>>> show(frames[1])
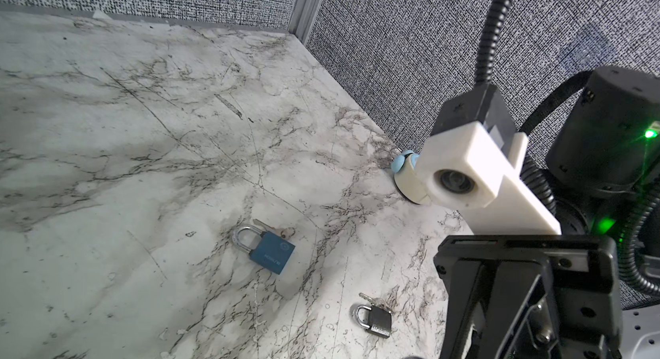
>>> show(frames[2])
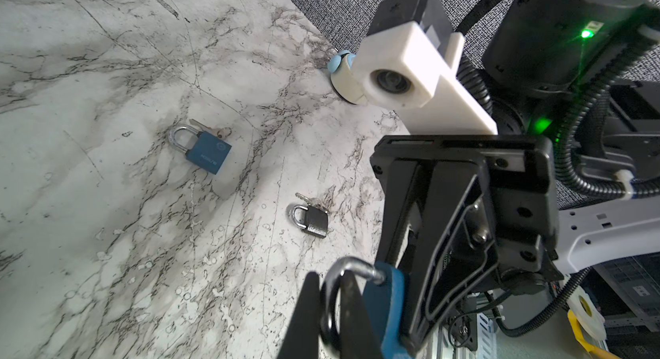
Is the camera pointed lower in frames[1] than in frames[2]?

no

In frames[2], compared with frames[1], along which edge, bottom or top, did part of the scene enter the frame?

bottom

